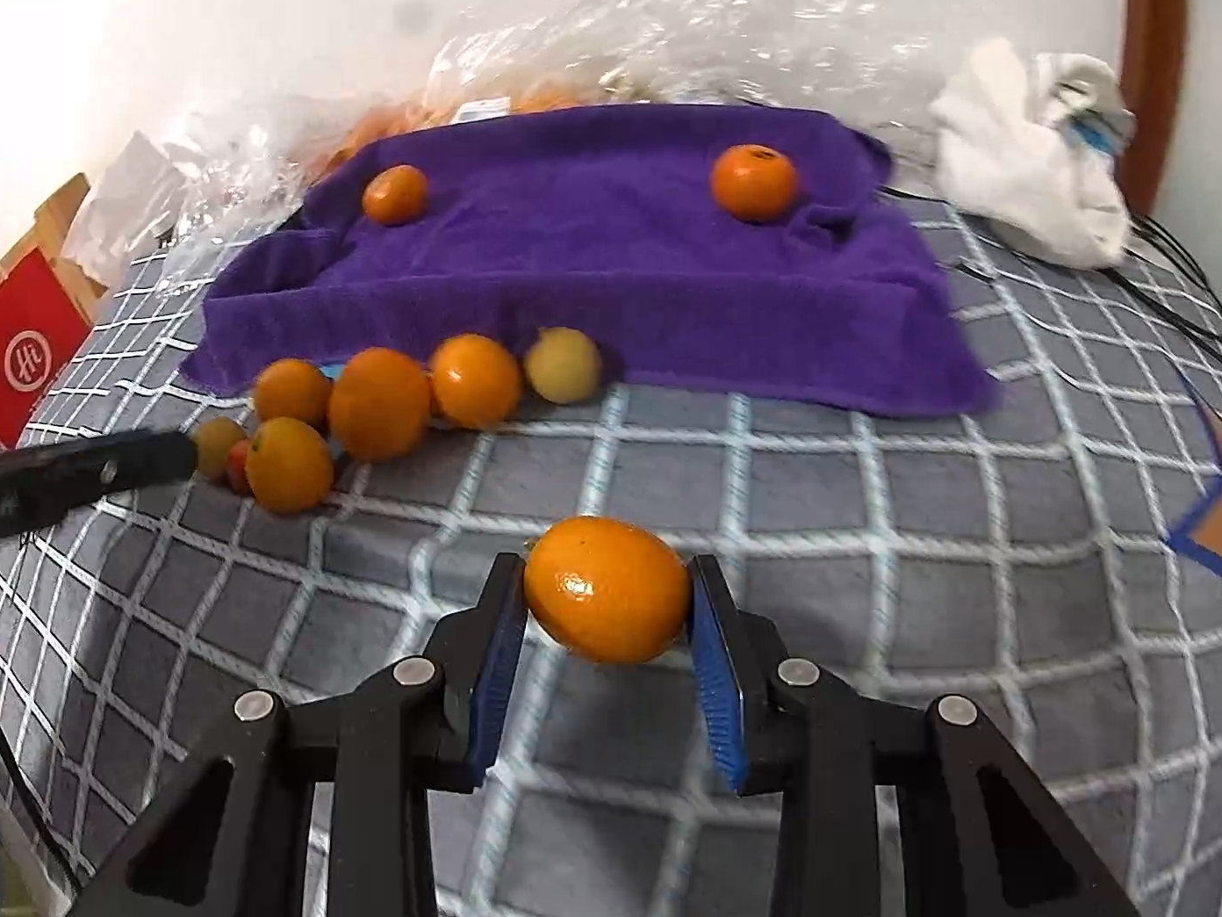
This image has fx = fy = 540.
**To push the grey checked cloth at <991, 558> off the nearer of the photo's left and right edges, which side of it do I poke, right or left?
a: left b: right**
a: left

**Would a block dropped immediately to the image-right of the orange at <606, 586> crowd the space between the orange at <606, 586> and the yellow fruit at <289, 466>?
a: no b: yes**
a: no

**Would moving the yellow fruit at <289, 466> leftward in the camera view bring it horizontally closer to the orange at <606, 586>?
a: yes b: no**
b: no

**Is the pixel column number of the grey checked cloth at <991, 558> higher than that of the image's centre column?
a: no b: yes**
b: yes

